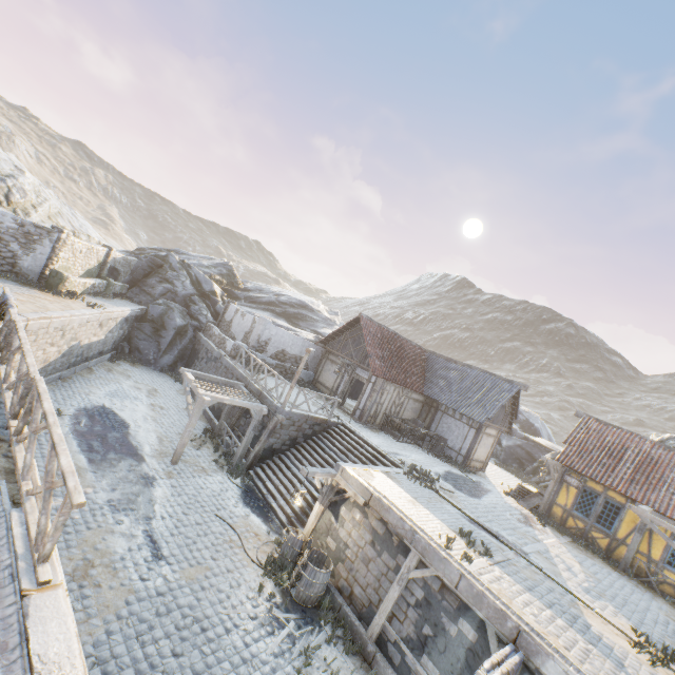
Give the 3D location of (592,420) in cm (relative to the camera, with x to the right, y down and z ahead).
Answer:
(1381, 449, 1830)

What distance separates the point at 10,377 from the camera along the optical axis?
285 inches

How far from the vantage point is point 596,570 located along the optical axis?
42.5ft

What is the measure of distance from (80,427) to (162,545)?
6.68 m

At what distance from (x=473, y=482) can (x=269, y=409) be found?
11372 mm

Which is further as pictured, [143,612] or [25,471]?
[143,612]

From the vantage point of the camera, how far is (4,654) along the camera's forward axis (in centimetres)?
315

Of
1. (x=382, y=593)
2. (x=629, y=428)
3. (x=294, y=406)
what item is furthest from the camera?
(x=629, y=428)

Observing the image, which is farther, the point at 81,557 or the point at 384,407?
the point at 384,407

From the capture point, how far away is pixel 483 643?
297 inches

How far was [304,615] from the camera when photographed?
922cm

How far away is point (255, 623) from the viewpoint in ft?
27.4

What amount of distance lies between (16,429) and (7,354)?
3.00 m

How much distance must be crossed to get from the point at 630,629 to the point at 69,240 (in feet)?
89.6

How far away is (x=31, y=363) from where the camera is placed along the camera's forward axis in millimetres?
6363

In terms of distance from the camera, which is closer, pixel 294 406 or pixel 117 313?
pixel 294 406

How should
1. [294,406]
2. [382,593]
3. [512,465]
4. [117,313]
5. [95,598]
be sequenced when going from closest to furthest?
1. [95,598]
2. [382,593]
3. [294,406]
4. [117,313]
5. [512,465]

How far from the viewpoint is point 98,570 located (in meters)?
7.92

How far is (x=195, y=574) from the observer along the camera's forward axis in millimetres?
8969

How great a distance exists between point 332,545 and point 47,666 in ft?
29.5

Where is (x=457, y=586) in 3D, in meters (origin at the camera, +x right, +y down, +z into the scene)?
(2.90, 6.03, 8.16)

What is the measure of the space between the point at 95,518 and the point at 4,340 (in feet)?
17.2

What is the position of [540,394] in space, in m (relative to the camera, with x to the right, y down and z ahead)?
(46.06, 13.04, 76.56)
